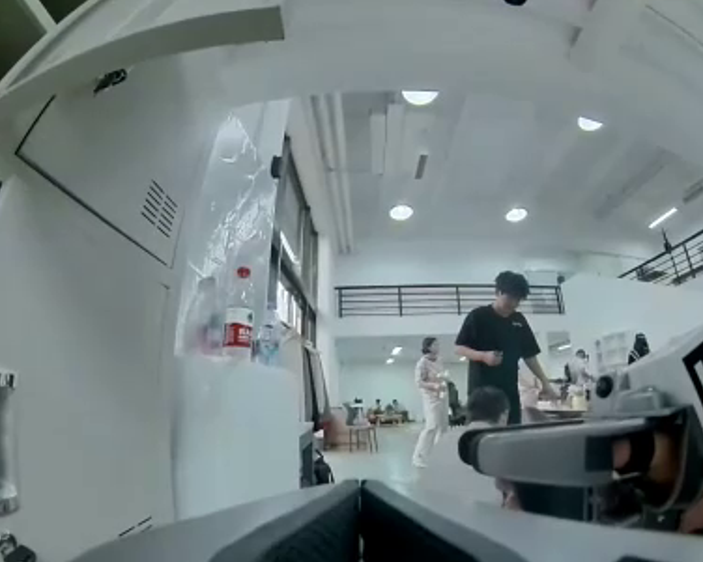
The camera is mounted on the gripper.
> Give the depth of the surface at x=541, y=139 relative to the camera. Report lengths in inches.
147.6
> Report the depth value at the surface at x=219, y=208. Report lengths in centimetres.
66.4
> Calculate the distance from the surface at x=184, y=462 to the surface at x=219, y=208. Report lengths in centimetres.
56.1
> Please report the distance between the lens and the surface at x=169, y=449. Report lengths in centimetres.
30.8
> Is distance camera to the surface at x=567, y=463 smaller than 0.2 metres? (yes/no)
yes
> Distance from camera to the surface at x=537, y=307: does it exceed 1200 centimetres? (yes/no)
no
